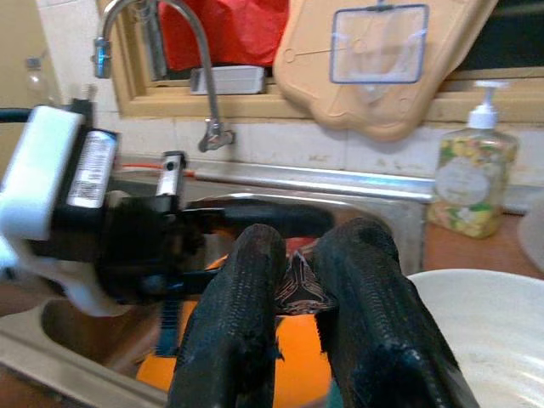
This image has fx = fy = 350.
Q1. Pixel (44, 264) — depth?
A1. 13.0 cm from the camera.

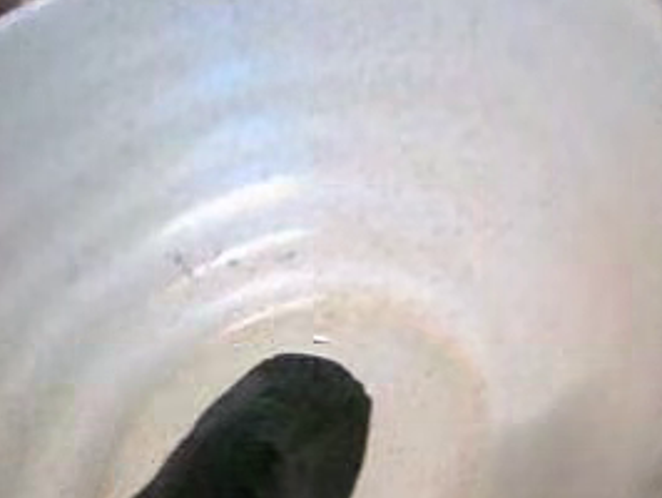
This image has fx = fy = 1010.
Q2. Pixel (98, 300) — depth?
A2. 19.8 cm from the camera.

